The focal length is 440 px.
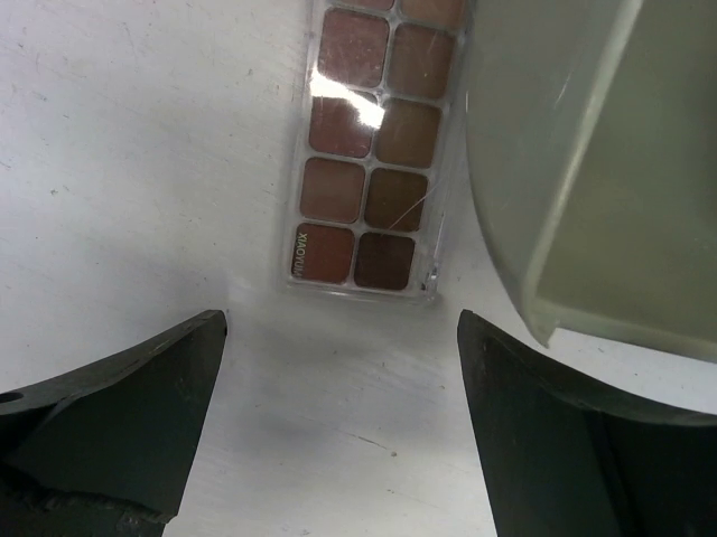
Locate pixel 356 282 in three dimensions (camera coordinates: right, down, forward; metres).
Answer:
(-0.001, 0.003, 0.150)

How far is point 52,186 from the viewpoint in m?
0.134

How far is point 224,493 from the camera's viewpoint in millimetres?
174

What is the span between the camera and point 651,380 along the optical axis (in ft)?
0.591

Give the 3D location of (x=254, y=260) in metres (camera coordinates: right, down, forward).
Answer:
(-0.035, -0.005, 0.148)

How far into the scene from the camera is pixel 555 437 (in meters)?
0.078

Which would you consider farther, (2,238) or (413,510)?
(413,510)

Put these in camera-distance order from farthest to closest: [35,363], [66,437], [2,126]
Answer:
[35,363] → [2,126] → [66,437]

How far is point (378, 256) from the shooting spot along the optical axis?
148mm

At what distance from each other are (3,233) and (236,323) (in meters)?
0.077

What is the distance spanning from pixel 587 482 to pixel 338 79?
0.392 ft

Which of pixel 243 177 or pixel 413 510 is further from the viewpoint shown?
pixel 413 510

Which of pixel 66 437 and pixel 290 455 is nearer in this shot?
pixel 66 437

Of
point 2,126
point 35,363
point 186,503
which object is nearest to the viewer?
point 2,126

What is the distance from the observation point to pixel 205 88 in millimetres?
131

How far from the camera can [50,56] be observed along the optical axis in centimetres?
12.4

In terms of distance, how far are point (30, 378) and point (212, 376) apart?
0.225 ft

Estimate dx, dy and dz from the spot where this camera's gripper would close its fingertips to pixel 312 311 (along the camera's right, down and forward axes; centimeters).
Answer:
(-1.0, -0.4, 0.6)

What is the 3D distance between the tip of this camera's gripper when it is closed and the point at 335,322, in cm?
0.8

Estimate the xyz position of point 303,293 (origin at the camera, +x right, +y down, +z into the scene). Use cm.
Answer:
(-1.9, 0.6, 15.3)

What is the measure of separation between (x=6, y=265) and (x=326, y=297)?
10.4 cm

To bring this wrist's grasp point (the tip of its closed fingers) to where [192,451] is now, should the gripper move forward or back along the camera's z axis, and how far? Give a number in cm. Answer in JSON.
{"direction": "back", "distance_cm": 2.5}

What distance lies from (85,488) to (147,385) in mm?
25

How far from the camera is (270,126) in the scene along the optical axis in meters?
0.136

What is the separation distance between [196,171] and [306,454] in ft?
0.372

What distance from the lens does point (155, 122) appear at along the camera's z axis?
132 millimetres

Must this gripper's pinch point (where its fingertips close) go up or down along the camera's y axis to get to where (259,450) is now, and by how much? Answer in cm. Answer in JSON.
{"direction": "down", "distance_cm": 5.2}
